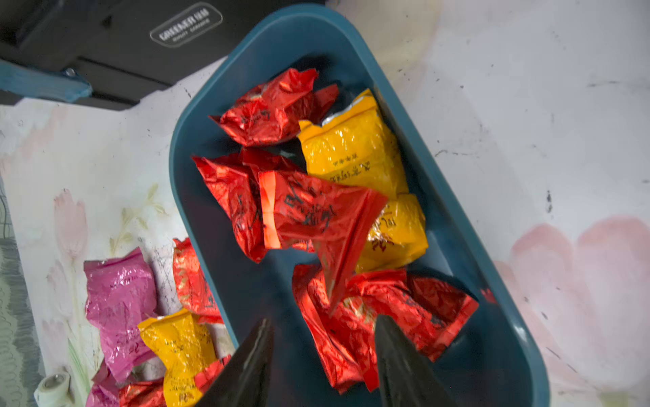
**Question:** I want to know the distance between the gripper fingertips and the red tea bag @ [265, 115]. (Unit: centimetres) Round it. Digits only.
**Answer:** 13

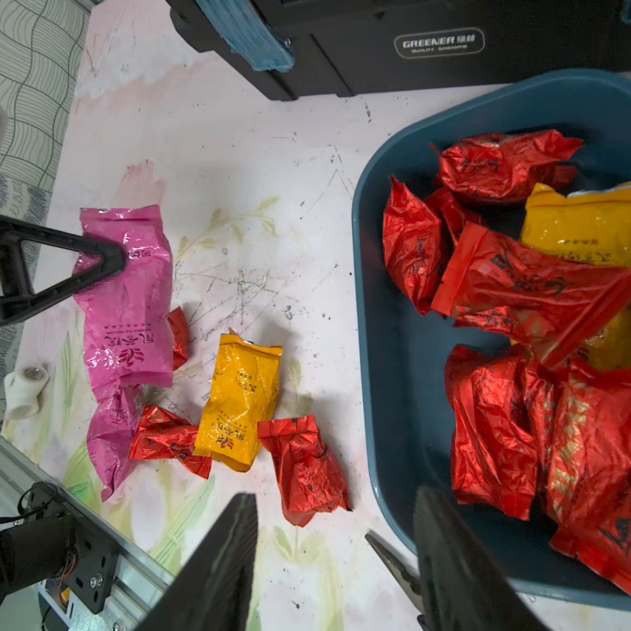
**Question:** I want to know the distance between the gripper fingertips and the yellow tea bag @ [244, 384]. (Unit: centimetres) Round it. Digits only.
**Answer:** 22

